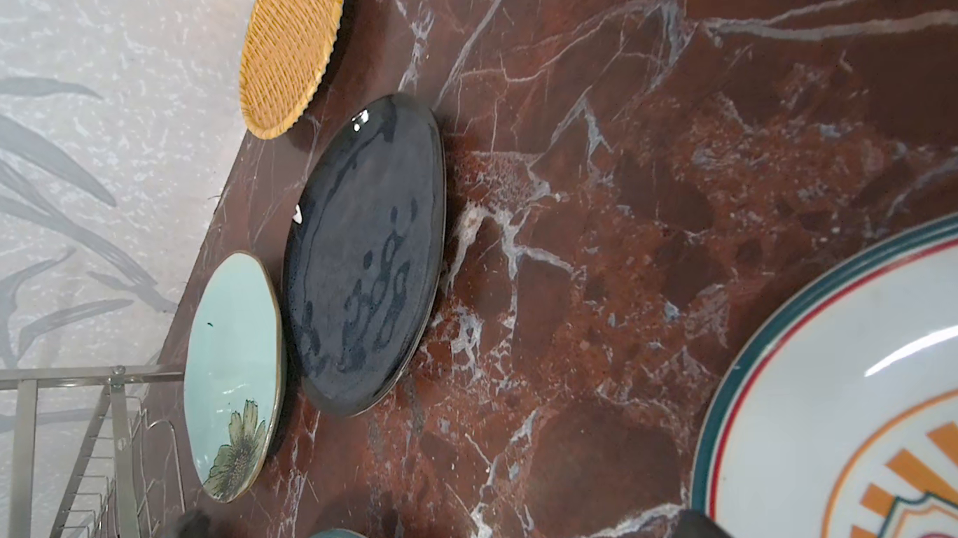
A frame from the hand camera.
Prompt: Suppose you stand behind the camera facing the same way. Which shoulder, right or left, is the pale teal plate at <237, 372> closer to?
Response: left

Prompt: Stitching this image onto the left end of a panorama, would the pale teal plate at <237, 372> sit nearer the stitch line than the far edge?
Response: no

